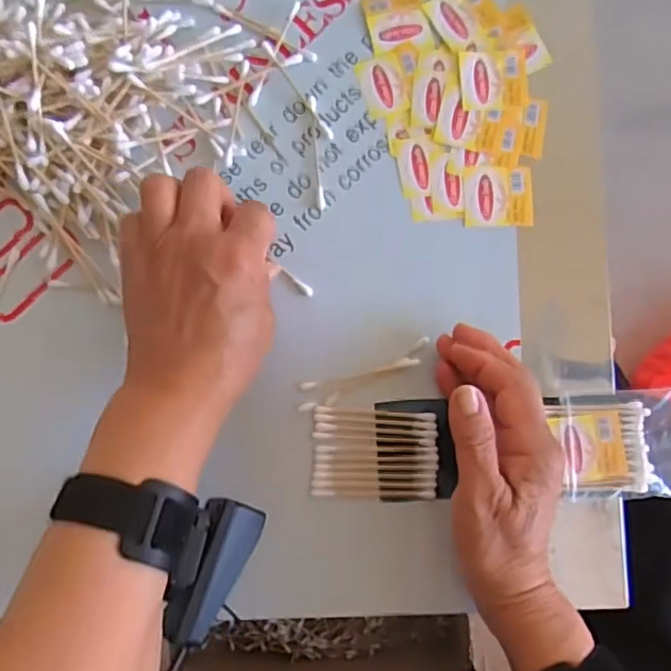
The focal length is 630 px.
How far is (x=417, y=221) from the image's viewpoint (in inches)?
15.65

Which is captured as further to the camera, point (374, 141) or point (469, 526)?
point (374, 141)

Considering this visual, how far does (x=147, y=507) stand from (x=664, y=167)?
873 millimetres

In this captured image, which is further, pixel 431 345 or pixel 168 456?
pixel 431 345

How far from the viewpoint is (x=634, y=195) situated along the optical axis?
0.905m

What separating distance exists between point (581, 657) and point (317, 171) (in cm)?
30.8

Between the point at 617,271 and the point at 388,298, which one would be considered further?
the point at 617,271

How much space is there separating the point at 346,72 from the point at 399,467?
0.251m

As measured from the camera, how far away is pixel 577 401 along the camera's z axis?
0.373 meters

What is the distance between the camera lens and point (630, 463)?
1.197 ft

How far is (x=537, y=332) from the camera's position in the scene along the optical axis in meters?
0.385

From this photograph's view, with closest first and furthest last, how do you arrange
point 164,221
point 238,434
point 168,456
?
point 168,456 < point 164,221 < point 238,434

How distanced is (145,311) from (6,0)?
0.242 metres

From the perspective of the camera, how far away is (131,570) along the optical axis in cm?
26.3

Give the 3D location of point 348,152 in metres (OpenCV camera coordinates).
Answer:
(0.009, -0.115, 0.406)

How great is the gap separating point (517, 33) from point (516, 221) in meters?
0.125

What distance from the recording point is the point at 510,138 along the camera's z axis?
403 mm

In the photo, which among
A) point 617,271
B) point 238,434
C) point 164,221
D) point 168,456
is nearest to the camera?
point 168,456

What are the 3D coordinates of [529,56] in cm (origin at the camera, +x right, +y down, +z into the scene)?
(12.6, -18.1, 41.4)

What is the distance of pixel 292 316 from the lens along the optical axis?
389 mm

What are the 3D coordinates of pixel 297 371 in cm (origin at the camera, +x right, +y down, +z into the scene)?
(-2.3, 2.2, 38.4)

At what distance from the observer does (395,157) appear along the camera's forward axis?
40.4cm

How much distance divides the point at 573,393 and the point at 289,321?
0.177 m
